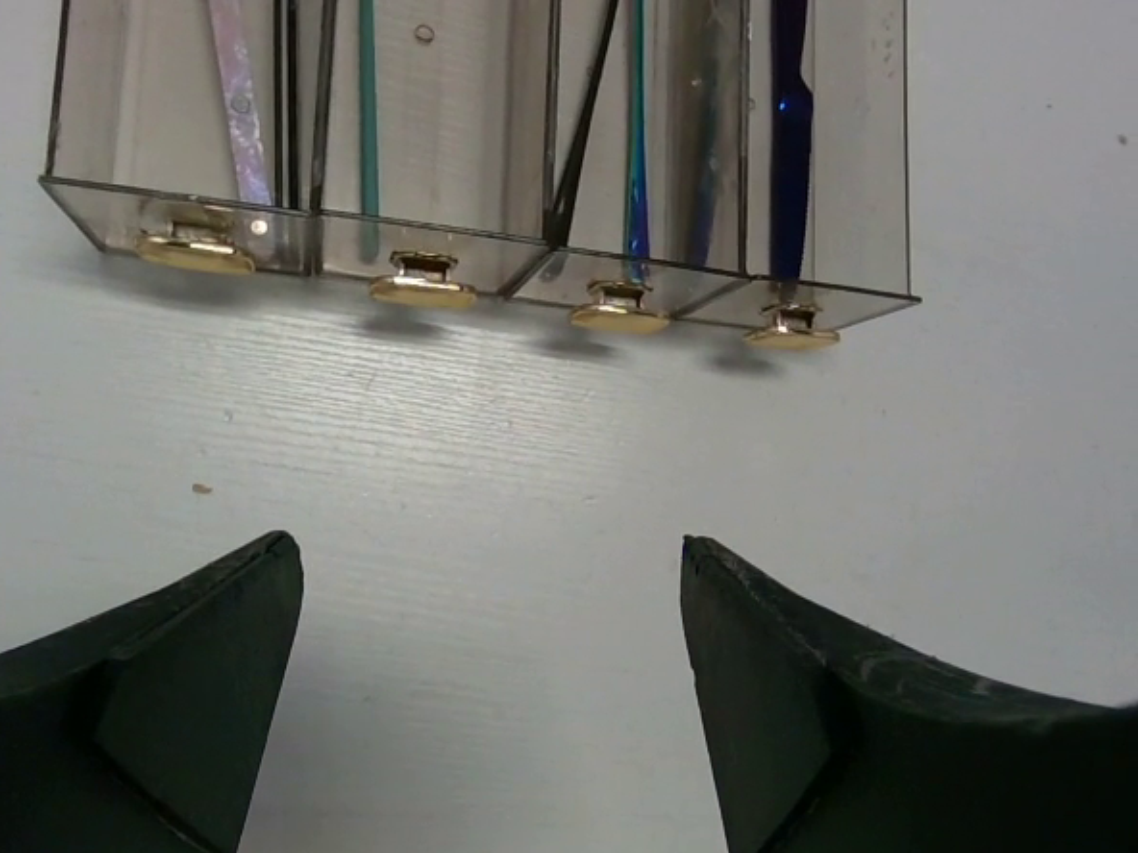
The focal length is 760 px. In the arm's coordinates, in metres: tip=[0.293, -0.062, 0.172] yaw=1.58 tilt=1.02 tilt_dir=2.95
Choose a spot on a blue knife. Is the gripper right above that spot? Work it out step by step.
Blue knife: at (789, 114)
Where the gripper would land: (380, 550)
Offset right in the image ≈ 0.193 m
Offset up in the image ≈ 0.211 m
Image right, in the arm's axes = (cos(yaw), sin(yaw)) = (cos(1.58), sin(1.58)) = (-0.009, 1.000)
Image up, in the arm's axes = (-sin(yaw), cos(yaw)) = (-1.000, -0.009)
Move = offset right × image right + offset up × image up = 0.193 × (-0.009, 1.000) + 0.211 × (-1.000, -0.009) = (-0.213, 0.191) m
New position = tip + move = (0.293, -0.062) + (-0.213, 0.191) = (0.080, 0.129) m
Length of the move = √((-0.213)² + 0.191²) = 0.286 m
Lined up (within 0.02 m)? 0.286 ≥ 0.02, so no
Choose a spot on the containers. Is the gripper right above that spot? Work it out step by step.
Containers: at (471, 254)
Where the gripper would land: (380, 550)
Offset right in the image ≈ 0.024 m
Offset up in the image ≈ 0.106 m
Image right, in the arm's axes = (cos(yaw), sin(yaw)) = (cos(1.58), sin(1.58)) = (-0.009, 1.000)
Image up, in the arm's axes = (-sin(yaw), cos(yaw)) = (-1.000, -0.009)
Move = offset right × image right + offset up × image up = 0.024 × (-0.009, 1.000) + 0.106 × (-1.000, -0.009) = (-0.106, 0.023) m
New position = tip + move = (0.293, -0.062) + (-0.106, 0.023) = (0.187, -0.039) m
Length of the move = √((-0.106)² + 0.023²) = 0.108 m
Lined up (within 0.02 m)? 0.108 ≥ 0.02, so no
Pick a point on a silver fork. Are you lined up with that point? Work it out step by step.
Silver fork: at (233, 114)
Where the gripper would land: (380, 550)
Offset right in the image ≈ -0.061 m
Offset up in the image ≈ 0.168 m
Image right, in the arm's axes = (cos(yaw), sin(yaw)) = (cos(1.58), sin(1.58)) = (-0.009, 1.000)
Image up, in the arm's axes = (-sin(yaw), cos(yaw)) = (-1.000, -0.009)
Move = offset right × image right + offset up × image up = -0.061 × (-0.009, 1.000) + 0.168 × (-1.000, -0.009) = (-0.167, -0.063) m
New position = tip + move = (0.293, -0.062) + (-0.167, -0.063) = (0.126, -0.125) m
Length of the move = √((-0.167)² + (-0.063)²) = 0.178 m
Lined up (within 0.02 m)? 0.178 ≥ 0.02, so no
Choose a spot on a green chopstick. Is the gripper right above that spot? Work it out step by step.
Green chopstick: at (370, 106)
Where the gripper would land: (380, 550)
Offset right in the image ≈ -0.008 m
Offset up in the image ≈ 0.184 m
Image right, in the arm's axes = (cos(yaw), sin(yaw)) = (cos(1.58), sin(1.58)) = (-0.009, 1.000)
Image up, in the arm's axes = (-sin(yaw), cos(yaw)) = (-1.000, -0.009)
Move = offset right × image right + offset up × image up = -0.008 × (-0.009, 1.000) + 0.184 × (-1.000, -0.009) = (-0.184, -0.010) m
New position = tip + move = (0.293, -0.062) + (-0.184, -0.010) = (0.109, -0.072) m
Length of the move = √((-0.184)² + (-0.010)²) = 0.184 m
Lined up (within 0.02 m)? 0.184 ≥ 0.02, so no
